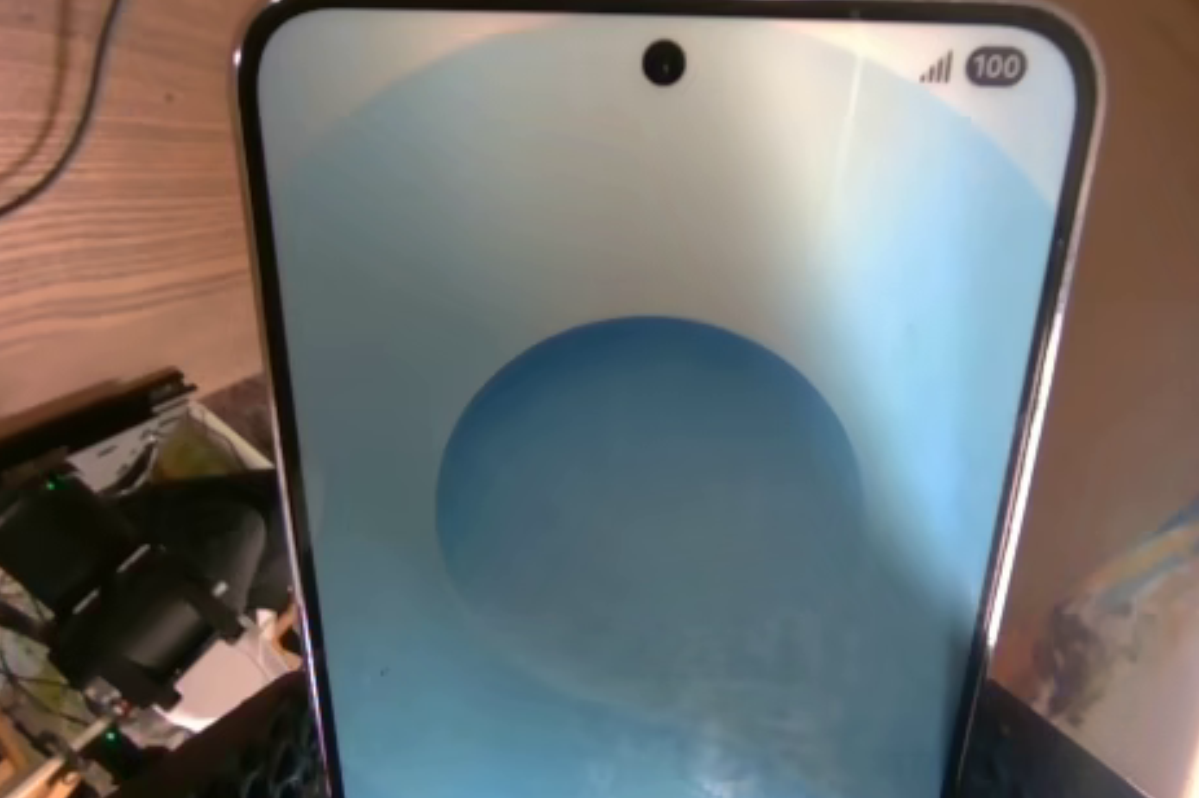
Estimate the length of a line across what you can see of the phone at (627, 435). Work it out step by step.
Actual size: about 7.2 cm
Edges: (278, 435), (1034, 435)
Size in pixels = 1034 - 278 = 756 px
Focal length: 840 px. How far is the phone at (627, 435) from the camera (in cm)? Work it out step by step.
Distance = focal length * actual size / size in pixels = 840 * 7.2 / 756 = 8.0 cm
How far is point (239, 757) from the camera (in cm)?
7.2
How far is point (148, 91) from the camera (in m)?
0.356
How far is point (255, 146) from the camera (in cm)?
7.3
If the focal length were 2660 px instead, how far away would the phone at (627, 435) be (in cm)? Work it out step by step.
Distance = focal length * actual size / size in pixels = 2660 * 7.2 / 756 = 25.3 cm
